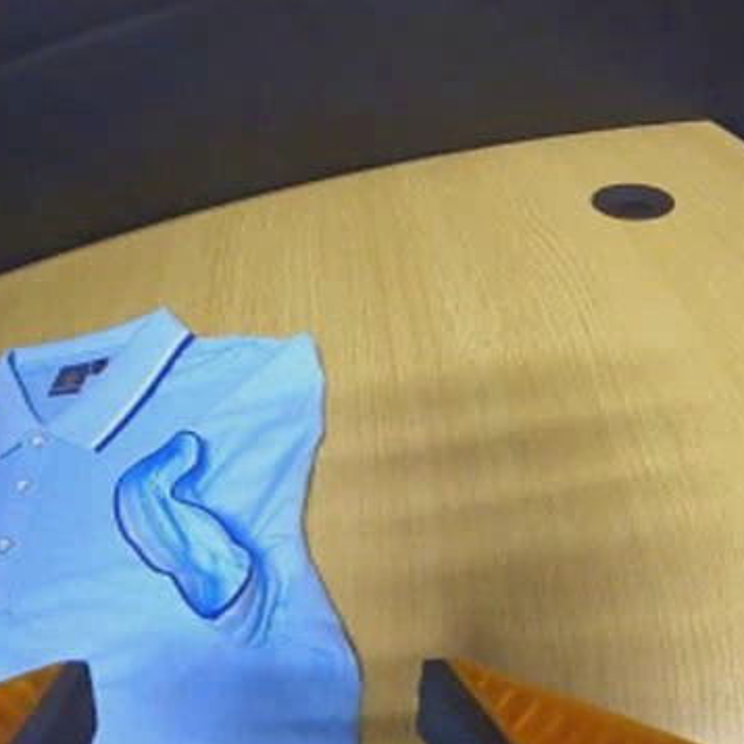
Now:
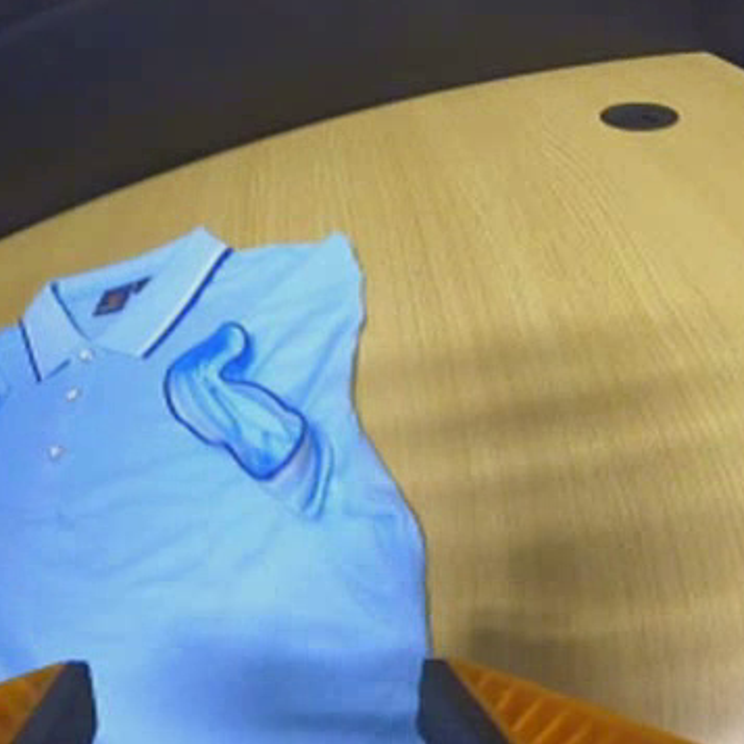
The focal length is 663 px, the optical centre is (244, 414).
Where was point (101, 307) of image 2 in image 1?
[56, 386]
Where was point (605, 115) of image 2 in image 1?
[596, 198]
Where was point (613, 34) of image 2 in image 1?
[614, 100]
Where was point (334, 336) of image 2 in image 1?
[291, 452]
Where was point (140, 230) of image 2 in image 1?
[105, 294]
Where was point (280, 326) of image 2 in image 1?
[237, 433]
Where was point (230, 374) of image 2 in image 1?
[182, 489]
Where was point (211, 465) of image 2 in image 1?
[159, 584]
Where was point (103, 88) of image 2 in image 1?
[74, 140]
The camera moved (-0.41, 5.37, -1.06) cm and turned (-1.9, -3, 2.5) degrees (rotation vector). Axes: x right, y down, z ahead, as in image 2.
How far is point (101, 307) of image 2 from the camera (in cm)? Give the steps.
In image 1: (56, 386)
Lens distortion: too large to triangulate
Estimated depth ≈ 48.9 cm
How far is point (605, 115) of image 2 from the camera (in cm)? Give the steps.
In image 1: (596, 198)
Lens distortion: too large to triangulate
Estimated depth ≈ 39.1 cm
